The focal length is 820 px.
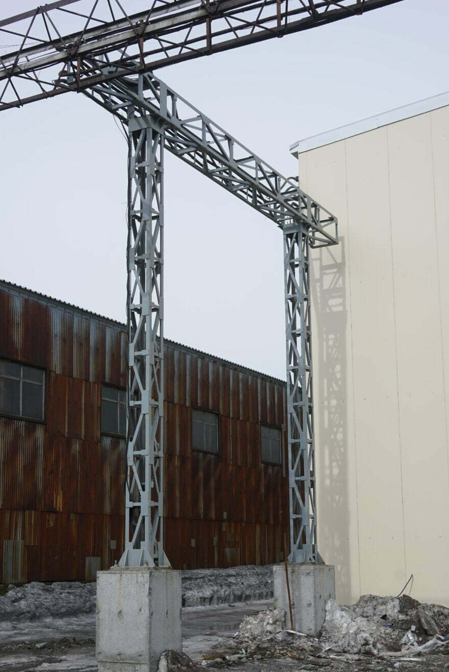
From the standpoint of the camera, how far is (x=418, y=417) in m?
18.4

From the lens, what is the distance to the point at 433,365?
725 inches

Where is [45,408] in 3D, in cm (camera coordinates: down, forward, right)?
(211, 2354, -518)

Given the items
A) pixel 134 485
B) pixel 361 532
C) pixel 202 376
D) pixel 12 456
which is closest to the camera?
pixel 134 485

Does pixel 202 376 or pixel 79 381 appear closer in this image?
pixel 79 381

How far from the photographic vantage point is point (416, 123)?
1962 cm

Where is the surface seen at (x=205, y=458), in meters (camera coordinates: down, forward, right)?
(4.60, 30.52, -0.70)

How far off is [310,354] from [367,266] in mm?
2602

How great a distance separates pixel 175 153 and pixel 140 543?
7197mm

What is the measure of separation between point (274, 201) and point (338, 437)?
18.6 ft

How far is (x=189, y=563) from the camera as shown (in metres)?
28.7

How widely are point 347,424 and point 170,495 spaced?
10.9m

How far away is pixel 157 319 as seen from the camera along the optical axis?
13239 millimetres

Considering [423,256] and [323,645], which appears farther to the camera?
[423,256]

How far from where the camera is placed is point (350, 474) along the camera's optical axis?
19.0 metres

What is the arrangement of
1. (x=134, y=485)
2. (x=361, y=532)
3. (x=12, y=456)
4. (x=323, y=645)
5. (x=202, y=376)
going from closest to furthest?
1. (x=134, y=485)
2. (x=323, y=645)
3. (x=361, y=532)
4. (x=12, y=456)
5. (x=202, y=376)

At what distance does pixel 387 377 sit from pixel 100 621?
32.0ft

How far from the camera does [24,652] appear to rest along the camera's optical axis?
50.5ft

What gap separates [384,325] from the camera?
758 inches

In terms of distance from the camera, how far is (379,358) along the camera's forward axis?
62.8 feet

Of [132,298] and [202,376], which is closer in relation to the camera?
[132,298]

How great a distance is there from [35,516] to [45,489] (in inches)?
33.6

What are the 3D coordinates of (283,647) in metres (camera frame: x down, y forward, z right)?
(5.76, 14.93, 1.09)
